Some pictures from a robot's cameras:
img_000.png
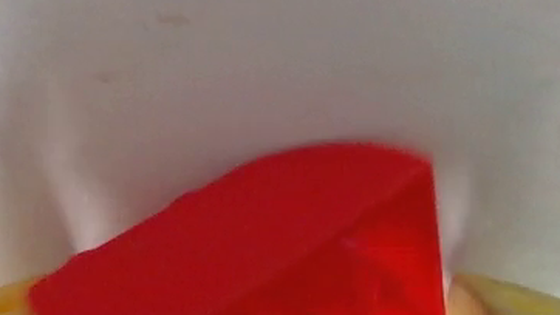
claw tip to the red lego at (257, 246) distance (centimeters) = 2.4
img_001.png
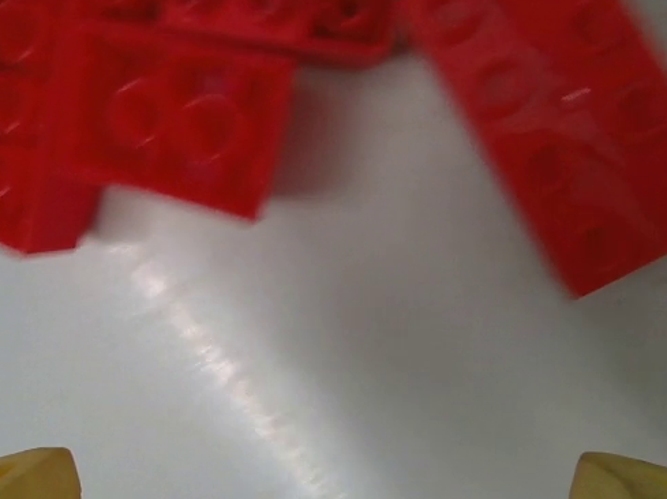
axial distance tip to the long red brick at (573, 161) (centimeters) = 2.5
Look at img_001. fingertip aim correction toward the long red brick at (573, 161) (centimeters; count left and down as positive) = -4.3, -5.0
